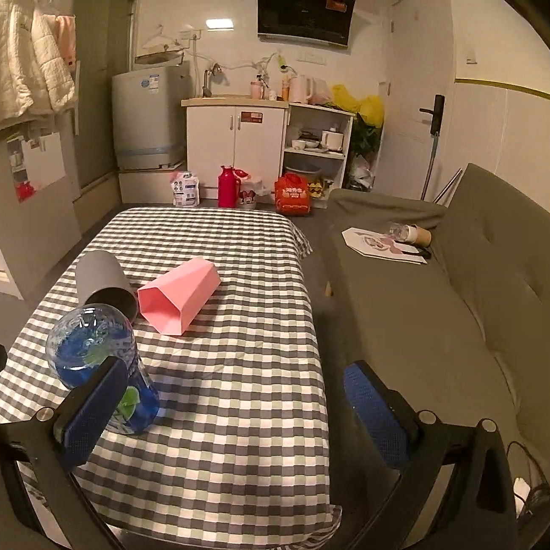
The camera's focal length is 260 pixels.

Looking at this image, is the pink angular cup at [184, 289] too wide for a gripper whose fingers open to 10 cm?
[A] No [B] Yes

A

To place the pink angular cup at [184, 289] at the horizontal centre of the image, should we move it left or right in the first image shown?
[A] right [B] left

A

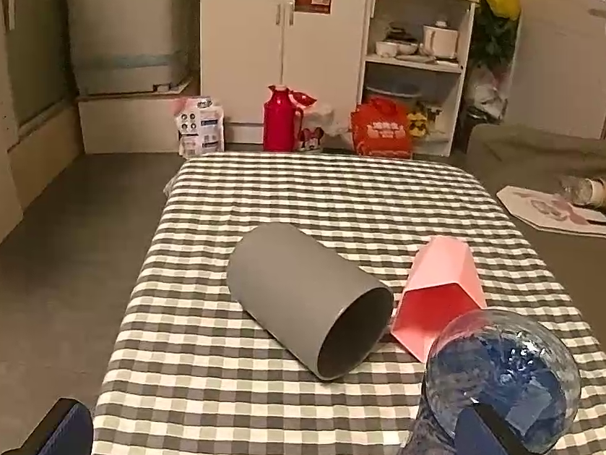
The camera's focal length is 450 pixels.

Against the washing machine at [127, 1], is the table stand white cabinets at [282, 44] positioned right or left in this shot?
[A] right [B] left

A

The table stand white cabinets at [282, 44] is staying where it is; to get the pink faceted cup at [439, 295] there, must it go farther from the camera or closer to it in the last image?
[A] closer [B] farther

B

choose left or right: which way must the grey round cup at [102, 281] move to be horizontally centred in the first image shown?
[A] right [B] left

A

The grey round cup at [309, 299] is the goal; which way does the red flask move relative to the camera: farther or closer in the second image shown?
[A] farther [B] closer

B

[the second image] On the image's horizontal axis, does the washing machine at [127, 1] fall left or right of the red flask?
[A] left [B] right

A

